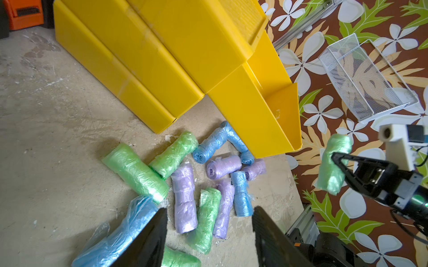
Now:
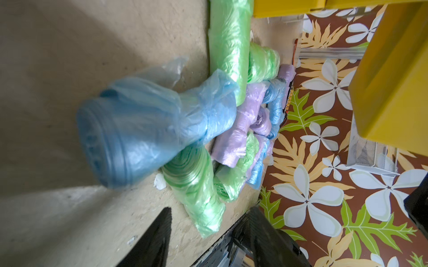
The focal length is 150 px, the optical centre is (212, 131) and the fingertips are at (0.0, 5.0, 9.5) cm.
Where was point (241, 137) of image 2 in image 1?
[186, 208]
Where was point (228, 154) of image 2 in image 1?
[181, 225]
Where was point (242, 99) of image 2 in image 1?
[165, 190]
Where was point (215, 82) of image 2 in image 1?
[129, 212]
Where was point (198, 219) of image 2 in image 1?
out of view
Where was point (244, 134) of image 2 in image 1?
[187, 204]
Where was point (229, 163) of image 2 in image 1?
[189, 228]
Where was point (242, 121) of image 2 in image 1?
[182, 196]
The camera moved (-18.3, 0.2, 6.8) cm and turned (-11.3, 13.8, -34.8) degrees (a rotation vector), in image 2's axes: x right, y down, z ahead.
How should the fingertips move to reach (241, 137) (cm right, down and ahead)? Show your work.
Same point in image 1: (186, 208)
Lens distortion: small
With the camera's turn undone = (186, 208) rotated by (11.3, -13.8, 34.8) degrees = (118, 141)
Disparity in x = 118 - 241 = -123 px
Pixels from centre = 118 - 212 = -94 px
Depth = (focal length * move right - pixels from centre * move ahead) / disparity = (150 * (-18.3) - (-94) * 6.8) / (-123) = (-2745 - (-639.2)) / (-123) = -2105.8 / (-123) = 17.1 cm
Right of the camera = (x - centre x) * depth / focal length = (241 - 212) * 17.1 / 150 = 3.3 cm
Down from the camera = (y - centre y) * depth / focal length = (137 - 131) * 17.1 / 150 = 0.7 cm
From the fingertips = (right, down, depth) - fingertips = (3.3, 0.7, 17.1) - (0.0, 5.0, 9.5) = (3.3, -4.3, 7.6) cm
Would the fingertips close on that exact spot? no
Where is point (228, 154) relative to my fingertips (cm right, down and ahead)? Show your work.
Same point in image 1: (181, 225)
Lens distortion: small
With the camera's turn undone = (181, 225) rotated by (11.3, -13.8, 34.8) degrees = (104, 153)
Disparity in x = 104 - 228 = -124 px
Pixels from centre = 104 - 212 = -108 px
Depth = (focal length * move right - pixels from centre * move ahead) / disparity = (150 * (-18.3) - (-108) * 6.8) / (-124) = (-2745 - (-734.4)) / (-124) = -2010.6 / (-124) = 16.2 cm
Right of the camera = (x - centre x) * depth / focal length = (228 - 212) * 16.2 / 150 = 1.7 cm
Down from the camera = (y - centre y) * depth / focal length = (154 - 131) * 16.2 / 150 = 2.5 cm
From the fingertips = (right, down, depth) - fingertips = (1.7, 2.5, 16.2) - (0.0, 5.0, 9.5) = (1.7, -2.5, 6.7) cm
Would the fingertips close on that exact spot? no
